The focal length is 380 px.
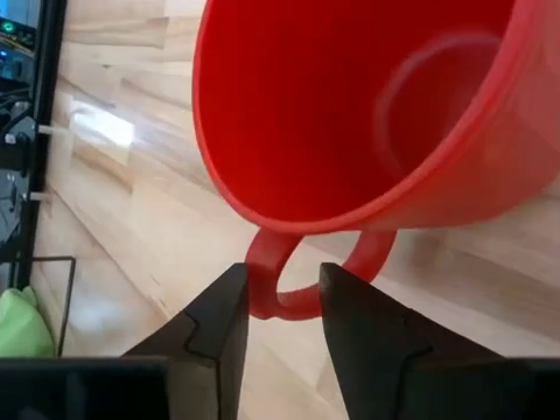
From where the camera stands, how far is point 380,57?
0.465 feet

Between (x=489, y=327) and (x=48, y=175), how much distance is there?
2.009 ft

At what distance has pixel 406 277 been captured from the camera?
158 millimetres

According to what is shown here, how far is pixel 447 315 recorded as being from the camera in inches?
5.77

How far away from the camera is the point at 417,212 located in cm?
8.0

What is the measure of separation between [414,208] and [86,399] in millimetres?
63

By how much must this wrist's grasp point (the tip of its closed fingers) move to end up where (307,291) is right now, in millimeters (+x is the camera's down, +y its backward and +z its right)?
(6, -9, 6)

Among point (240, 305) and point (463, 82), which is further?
point (463, 82)

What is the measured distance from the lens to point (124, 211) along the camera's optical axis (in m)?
0.357

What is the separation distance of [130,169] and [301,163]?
0.890ft

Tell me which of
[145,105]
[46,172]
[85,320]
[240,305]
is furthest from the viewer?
[46,172]

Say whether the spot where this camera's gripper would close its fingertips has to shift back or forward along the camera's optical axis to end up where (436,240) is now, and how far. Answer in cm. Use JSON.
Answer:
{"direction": "forward", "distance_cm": 4.1}

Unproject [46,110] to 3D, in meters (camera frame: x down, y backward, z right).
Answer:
(-0.155, -0.559, -0.363)

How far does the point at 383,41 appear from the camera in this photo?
13.8 centimetres

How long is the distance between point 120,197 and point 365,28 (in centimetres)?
30.1

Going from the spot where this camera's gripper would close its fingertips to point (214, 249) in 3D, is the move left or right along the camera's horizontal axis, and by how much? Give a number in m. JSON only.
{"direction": "left", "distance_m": 0.047}

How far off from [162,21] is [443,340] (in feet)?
1.118

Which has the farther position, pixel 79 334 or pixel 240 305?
pixel 79 334

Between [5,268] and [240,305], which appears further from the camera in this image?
[5,268]

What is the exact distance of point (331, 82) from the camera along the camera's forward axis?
0.139m

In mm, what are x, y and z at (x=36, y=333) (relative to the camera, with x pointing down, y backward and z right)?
(173, -504, -342)

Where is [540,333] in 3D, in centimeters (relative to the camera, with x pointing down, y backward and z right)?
(4.0, -12.6, 8.4)

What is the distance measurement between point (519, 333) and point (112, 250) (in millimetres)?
348

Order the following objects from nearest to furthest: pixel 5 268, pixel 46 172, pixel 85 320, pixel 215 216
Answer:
pixel 215 216
pixel 85 320
pixel 46 172
pixel 5 268

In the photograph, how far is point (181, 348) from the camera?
0.194ft

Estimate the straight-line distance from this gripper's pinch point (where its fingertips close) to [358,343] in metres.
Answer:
0.034

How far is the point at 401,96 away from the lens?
148 millimetres
